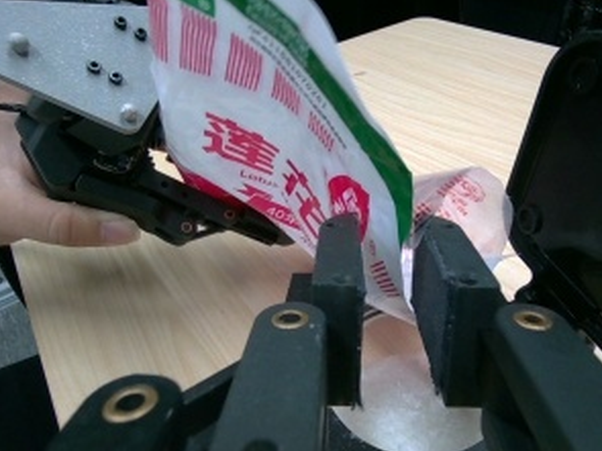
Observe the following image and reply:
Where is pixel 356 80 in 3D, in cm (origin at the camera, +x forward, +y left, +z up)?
(50.9, -6.5, 16.8)

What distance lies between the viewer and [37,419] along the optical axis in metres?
0.359

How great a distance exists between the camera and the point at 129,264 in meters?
0.315

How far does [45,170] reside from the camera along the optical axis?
0.190 m

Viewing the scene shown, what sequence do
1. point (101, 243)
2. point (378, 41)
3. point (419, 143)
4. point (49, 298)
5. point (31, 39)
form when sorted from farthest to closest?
point (378, 41)
point (419, 143)
point (49, 298)
point (101, 243)
point (31, 39)

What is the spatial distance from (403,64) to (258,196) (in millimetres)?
437

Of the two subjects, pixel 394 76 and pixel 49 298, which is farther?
pixel 394 76

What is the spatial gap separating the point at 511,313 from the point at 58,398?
0.245 metres

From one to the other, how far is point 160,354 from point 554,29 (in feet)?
5.255

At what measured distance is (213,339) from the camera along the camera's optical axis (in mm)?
254

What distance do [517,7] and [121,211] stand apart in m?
1.574

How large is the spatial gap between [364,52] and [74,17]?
1.571ft

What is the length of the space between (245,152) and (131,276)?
0.639ft

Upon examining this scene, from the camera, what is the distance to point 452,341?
0.077 m

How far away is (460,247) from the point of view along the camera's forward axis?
0.087 m

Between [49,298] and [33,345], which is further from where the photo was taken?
[33,345]

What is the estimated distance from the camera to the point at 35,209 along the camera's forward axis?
206 mm

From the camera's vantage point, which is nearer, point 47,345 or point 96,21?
point 96,21

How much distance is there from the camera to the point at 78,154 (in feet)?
0.640

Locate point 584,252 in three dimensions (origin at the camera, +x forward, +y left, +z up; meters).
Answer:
(0.120, -0.082, -0.008)

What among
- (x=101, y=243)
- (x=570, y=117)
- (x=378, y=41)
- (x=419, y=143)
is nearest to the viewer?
(x=570, y=117)

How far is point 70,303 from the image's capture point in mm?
296

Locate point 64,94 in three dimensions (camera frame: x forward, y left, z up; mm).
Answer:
(147, 74, 41)
